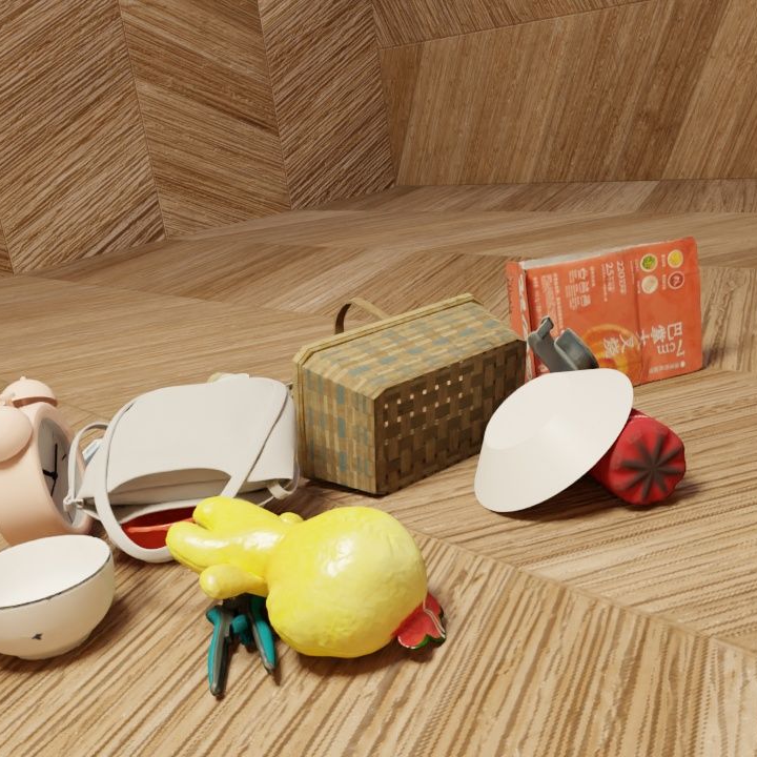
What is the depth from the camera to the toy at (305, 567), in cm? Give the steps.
Edges: (168, 549), (426, 569)
Actual size across the view ≈ 18.6 cm
Size in the image = √((426 - 168)² + (569 - 549)²) = 259 px
Focal length ≈ 960 px
Depth = focal length · actual size / size in the image = 960 · 18.6 / 259 = 68.9 cm
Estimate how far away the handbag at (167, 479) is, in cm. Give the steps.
Edges: (68, 506), (288, 386)
Actual size across the view ≈ 21.6 cm
Size in the image = √((288 - 68)² + (506 - 386)²) = 251 px
Depth = focal length · actual size / size in the image = 960 · 21.6 / 251 = 82.6 cm
